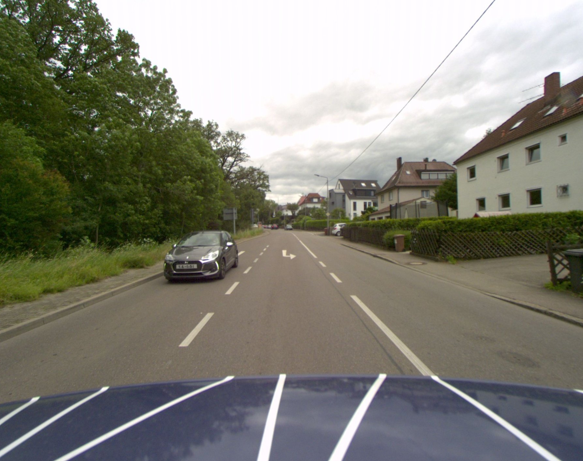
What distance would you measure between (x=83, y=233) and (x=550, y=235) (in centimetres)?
2187

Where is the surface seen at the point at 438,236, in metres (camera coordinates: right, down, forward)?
(5.95, 0.24, 12.31)

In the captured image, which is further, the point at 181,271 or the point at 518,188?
the point at 518,188

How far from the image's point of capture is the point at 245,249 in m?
20.9

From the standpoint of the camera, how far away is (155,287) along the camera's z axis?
8493mm

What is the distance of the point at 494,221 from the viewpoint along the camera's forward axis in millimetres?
11793

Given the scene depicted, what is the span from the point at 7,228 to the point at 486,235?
58.3ft

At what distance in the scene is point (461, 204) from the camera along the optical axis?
27307 mm

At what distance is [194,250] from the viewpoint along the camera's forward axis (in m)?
8.84

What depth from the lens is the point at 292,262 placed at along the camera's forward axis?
12.8 m

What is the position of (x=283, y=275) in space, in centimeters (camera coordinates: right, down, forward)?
(-29, 150, 986)

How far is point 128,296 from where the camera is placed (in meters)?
7.48

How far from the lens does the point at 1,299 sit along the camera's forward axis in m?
5.72

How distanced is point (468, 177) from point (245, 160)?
40.4 m

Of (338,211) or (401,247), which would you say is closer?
(401,247)

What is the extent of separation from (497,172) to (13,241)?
2895cm

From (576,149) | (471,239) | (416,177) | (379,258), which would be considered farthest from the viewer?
(416,177)

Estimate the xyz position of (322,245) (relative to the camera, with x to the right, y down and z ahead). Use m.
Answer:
(2.33, 1.15, 23.44)

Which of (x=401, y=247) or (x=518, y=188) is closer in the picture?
(x=401, y=247)

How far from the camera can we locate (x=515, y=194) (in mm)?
20974

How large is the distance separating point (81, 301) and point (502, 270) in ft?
39.1

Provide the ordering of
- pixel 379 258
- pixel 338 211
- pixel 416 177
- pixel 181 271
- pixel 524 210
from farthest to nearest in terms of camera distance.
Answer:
pixel 338 211, pixel 416 177, pixel 524 210, pixel 379 258, pixel 181 271

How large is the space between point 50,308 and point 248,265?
7311 mm
